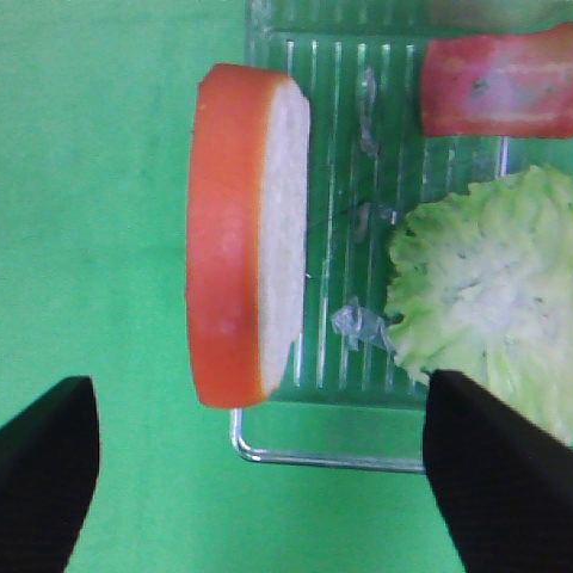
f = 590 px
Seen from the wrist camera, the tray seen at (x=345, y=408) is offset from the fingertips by 0.044 meters right.
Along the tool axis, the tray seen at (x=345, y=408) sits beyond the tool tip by 0.141 meters.
